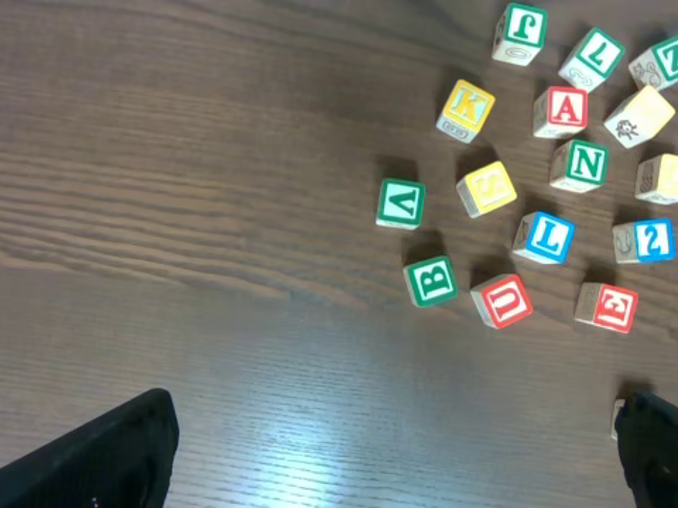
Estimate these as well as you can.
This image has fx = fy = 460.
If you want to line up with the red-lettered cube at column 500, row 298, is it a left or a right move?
right
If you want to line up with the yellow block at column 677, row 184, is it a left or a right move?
right
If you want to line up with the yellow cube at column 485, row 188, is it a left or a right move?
right
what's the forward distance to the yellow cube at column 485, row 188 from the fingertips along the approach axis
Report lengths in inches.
9.6 inches
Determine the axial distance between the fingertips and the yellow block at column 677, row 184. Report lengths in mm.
257 millimetres
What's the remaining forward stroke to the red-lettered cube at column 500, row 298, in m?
0.207 metres
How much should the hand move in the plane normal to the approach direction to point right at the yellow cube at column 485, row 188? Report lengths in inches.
right 2.6 inches, down 1.1 inches
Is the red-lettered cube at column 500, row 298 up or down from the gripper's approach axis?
down
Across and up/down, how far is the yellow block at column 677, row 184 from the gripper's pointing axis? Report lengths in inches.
right 8.3 inches, down 1.2 inches
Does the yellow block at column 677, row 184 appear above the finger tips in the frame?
yes
